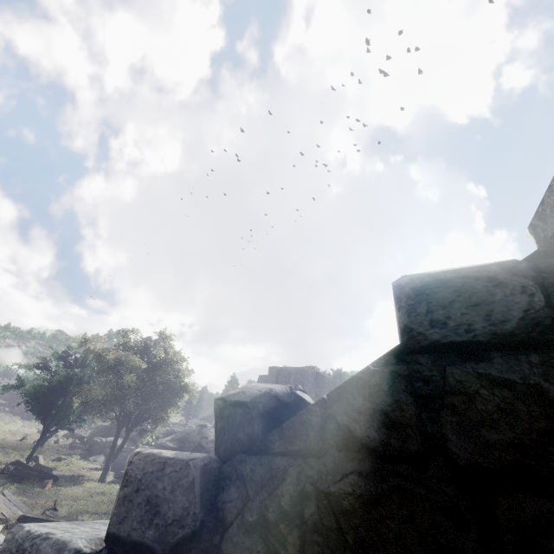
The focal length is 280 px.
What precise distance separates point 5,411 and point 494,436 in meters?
94.4

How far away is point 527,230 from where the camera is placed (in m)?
2.25

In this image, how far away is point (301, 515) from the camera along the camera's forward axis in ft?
4.01

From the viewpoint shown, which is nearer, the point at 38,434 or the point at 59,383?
the point at 59,383

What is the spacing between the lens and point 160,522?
1396 mm

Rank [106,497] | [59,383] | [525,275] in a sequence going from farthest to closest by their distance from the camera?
[59,383]
[106,497]
[525,275]

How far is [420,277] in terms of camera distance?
157 centimetres

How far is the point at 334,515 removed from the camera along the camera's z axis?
3.87ft

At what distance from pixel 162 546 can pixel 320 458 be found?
88 cm

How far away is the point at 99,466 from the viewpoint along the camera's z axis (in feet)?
102

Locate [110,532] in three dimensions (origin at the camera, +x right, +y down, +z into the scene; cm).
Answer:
(-88, 135, 146)

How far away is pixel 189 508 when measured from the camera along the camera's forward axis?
54.2 inches

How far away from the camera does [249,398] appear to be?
5.55 ft

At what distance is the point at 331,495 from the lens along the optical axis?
1221 millimetres

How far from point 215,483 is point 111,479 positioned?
105 feet

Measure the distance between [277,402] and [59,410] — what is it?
3463 centimetres

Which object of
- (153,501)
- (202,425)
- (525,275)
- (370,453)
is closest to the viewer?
(370,453)

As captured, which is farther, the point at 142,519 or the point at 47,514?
the point at 47,514

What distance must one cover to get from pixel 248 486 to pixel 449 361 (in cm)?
116

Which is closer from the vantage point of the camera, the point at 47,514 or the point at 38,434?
the point at 47,514

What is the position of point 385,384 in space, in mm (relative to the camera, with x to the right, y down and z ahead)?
(540, 535, 1376)

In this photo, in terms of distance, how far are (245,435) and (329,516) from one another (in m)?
0.56

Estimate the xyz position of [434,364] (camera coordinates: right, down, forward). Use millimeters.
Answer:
(762, 426, 1343)
